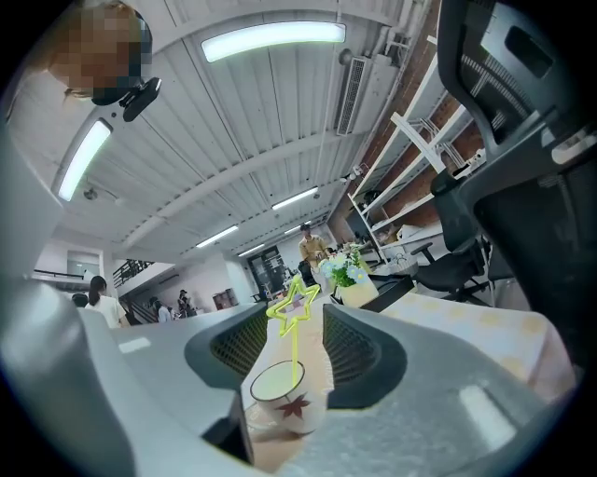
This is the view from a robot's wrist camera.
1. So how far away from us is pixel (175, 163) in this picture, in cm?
Pixel (175, 163) sits about 146.1 centimetres away.
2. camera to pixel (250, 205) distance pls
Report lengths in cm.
Estimated at 337.1 centimetres.
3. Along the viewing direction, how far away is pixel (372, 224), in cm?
Depth: 289.1 centimetres.
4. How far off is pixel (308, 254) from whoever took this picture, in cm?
245.0 centimetres.
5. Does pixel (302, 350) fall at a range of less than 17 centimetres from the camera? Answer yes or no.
No.
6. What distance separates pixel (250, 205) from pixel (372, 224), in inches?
roughly 114.4 inches
